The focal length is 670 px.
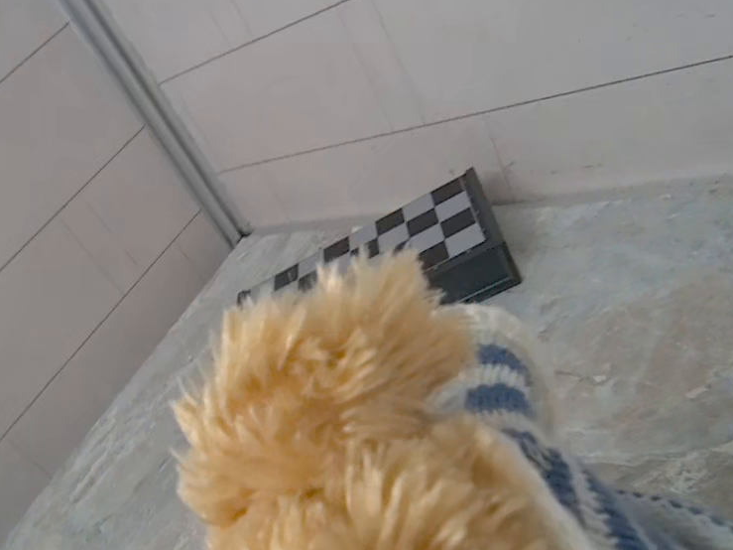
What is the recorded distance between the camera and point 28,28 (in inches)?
28.63

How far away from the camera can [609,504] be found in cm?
10.9

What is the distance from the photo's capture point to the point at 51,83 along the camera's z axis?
74.3 cm

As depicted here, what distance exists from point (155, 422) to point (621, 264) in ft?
1.43

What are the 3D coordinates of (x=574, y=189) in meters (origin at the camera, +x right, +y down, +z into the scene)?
(0.171, -0.062, 0.612)

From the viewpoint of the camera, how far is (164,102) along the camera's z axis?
81.8 cm

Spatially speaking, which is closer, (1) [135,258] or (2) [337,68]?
(2) [337,68]

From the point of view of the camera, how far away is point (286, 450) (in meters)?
0.10

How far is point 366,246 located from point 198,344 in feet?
0.75

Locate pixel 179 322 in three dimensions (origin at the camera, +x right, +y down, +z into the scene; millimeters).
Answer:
(-228, 56, 774)

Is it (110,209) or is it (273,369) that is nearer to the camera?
(273,369)

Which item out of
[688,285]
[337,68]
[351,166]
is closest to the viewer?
[688,285]

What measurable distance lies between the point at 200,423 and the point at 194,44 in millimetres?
700

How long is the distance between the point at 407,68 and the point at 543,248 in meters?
0.20

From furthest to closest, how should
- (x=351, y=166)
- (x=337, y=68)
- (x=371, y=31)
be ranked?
(x=351, y=166) → (x=337, y=68) → (x=371, y=31)

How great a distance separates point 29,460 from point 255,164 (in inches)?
16.44

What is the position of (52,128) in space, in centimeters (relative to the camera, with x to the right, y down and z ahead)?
(-36.1, -15.2, 74.2)

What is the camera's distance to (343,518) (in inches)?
3.59

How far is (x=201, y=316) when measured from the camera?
0.76 m

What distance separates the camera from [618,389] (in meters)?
0.42

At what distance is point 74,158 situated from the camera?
760mm

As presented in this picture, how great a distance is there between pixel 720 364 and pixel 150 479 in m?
0.44

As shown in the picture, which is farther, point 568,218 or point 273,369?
point 568,218
